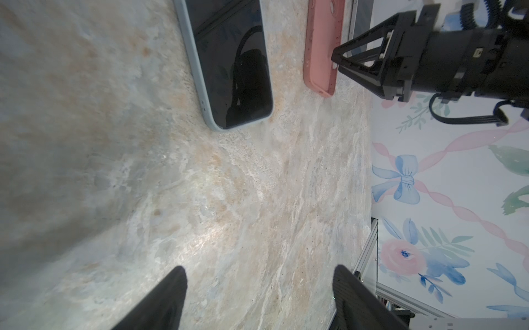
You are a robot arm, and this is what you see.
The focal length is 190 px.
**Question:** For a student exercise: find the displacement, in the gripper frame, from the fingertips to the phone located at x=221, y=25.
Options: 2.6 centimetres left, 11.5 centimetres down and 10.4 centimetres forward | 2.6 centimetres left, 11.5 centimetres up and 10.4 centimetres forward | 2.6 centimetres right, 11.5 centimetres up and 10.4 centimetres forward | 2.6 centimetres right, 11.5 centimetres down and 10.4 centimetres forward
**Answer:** 2.6 centimetres left, 11.5 centimetres up and 10.4 centimetres forward

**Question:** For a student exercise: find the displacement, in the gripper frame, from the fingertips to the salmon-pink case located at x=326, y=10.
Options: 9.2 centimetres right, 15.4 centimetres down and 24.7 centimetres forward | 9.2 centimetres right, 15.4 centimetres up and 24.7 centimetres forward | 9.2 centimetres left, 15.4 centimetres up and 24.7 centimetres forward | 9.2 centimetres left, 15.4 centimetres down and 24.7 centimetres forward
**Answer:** 9.2 centimetres right, 15.4 centimetres up and 24.7 centimetres forward

